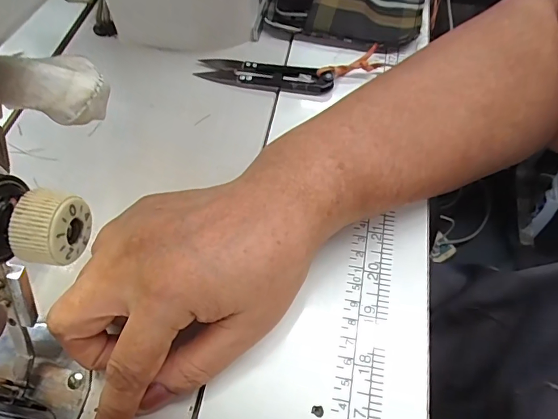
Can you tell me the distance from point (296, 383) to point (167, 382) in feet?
0.20

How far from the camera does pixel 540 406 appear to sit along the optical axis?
0.20 m

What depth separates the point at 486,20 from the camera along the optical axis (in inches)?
10.39

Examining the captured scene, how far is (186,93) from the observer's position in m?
0.31

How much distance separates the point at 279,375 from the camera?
8.18 inches

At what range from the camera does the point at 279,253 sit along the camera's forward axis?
194mm

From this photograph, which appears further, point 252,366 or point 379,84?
point 379,84

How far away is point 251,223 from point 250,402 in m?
0.09

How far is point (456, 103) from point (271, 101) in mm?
128

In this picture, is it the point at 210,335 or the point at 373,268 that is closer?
the point at 210,335

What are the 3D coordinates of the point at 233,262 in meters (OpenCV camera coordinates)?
(-0.020, 0.022, 0.183)

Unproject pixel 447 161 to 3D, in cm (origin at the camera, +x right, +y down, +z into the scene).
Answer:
(9.1, -2.6, 23.0)

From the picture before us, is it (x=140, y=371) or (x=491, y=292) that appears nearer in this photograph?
(x=140, y=371)

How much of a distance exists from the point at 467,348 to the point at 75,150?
1.163 feet

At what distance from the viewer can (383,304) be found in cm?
22.7

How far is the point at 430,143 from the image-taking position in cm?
22.4

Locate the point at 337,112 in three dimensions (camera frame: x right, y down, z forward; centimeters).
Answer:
(3.2, -5.3, 23.4)

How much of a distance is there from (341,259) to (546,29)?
17.7cm

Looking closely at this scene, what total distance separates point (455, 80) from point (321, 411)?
0.617ft

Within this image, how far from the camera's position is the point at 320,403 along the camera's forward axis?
0.663 ft

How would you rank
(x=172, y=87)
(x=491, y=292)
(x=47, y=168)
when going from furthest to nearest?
(x=491, y=292) > (x=172, y=87) > (x=47, y=168)

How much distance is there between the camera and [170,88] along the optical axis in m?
0.32

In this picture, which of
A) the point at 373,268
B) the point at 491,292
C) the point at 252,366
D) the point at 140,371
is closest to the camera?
the point at 140,371
